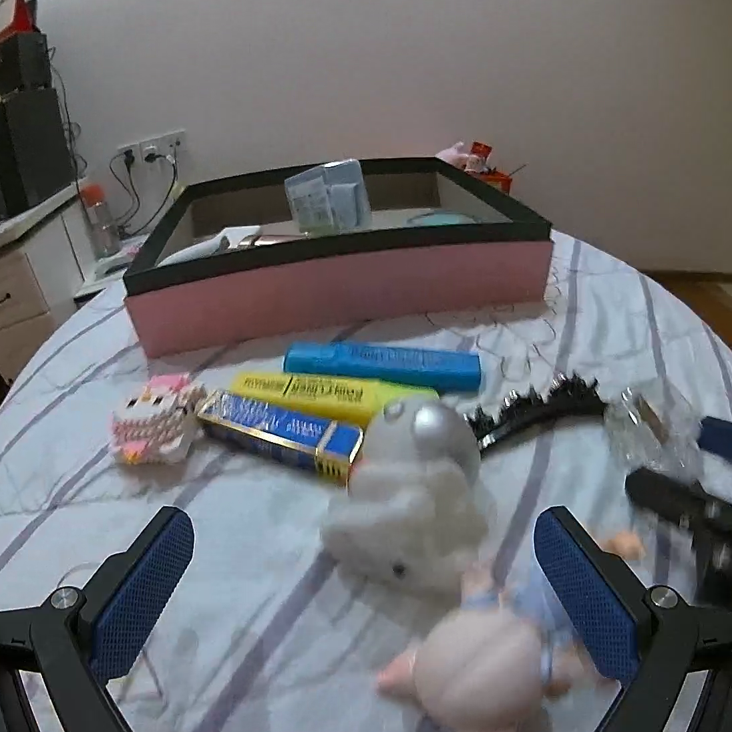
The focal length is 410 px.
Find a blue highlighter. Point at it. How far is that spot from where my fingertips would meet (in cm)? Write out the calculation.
Where the fingertips would meet: pixel (358, 498), depth ≈ 13.1 cm
Blue highlighter: pixel (384, 365), depth ≈ 20.7 cm
Forward = object depth − fingertip depth = 20.7 − 13.1 = 7.6 cm
Right of the fingertips ≈ 1.3 cm
Down from the fingertips ≈ -4.8 cm
Distance = √(forward² + right² + down²) = √(7.6² + 1.3² + (-4.8)²) = 9.1 cm
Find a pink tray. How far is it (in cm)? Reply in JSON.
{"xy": [336, 285], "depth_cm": 24.2}
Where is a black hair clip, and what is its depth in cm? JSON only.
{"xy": [537, 403], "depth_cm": 18.6}
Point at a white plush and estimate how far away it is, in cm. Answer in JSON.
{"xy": [411, 519], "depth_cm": 10.8}
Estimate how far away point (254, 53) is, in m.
0.939
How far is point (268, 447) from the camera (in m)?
0.175
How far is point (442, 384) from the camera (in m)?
0.205
